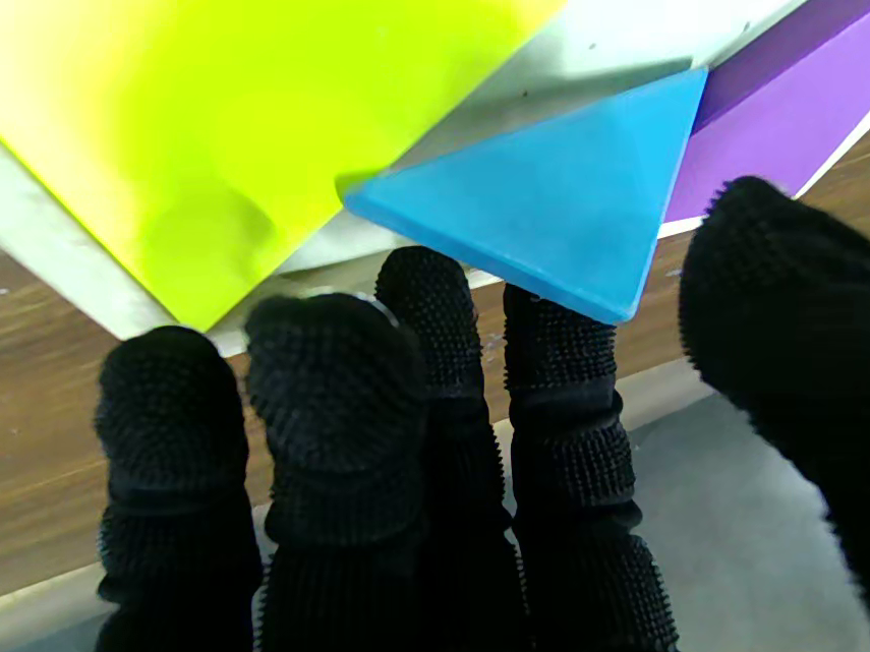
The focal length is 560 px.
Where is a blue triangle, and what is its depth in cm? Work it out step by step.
Position in the image: (558, 219)
Opposite edges: (522, 128), (587, 316)
Size in pixels = √((587 − 522)² + (316 − 128)²) = 199 px
Physical size ≈ 3.2 cm
Distance = focal length × physical size ÷ size in pixels = 560 × 3.2 ÷ 199 = 9.0 cm
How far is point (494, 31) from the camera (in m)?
0.064
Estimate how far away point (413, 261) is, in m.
0.102
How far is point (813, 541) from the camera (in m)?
0.320
